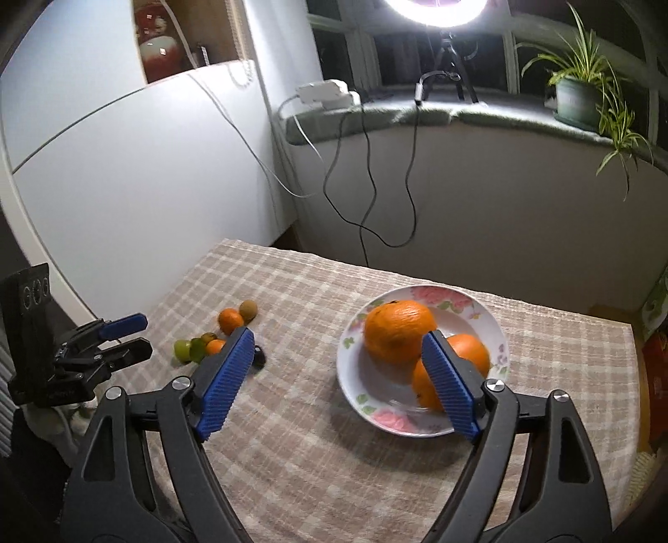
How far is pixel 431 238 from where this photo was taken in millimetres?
618

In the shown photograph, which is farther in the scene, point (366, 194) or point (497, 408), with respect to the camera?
point (366, 194)

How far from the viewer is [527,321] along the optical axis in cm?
25.5

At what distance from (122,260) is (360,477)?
0.507m

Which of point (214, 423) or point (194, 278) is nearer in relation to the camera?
point (214, 423)

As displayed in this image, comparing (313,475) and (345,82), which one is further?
(345,82)

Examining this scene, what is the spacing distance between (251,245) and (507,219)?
0.557m

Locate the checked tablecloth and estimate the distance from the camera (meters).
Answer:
[301,438], 0.215 meters

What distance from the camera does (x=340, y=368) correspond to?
239mm

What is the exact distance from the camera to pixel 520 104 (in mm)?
523

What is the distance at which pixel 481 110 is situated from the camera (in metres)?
0.379

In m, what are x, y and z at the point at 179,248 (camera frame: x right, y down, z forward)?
(-0.333, -0.033, 0.477)

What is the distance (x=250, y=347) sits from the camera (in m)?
0.109

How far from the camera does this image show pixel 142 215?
1.267ft

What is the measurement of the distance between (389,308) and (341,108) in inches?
19.84

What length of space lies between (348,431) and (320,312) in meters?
0.166

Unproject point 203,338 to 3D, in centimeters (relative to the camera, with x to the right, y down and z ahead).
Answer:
(-18.5, 10.4, 31.4)

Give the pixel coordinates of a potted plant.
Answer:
(580,96)

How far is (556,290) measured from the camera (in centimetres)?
49.4

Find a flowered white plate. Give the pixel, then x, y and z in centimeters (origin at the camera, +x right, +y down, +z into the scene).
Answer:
(479, 311), at (16.2, 5.4, 25.4)
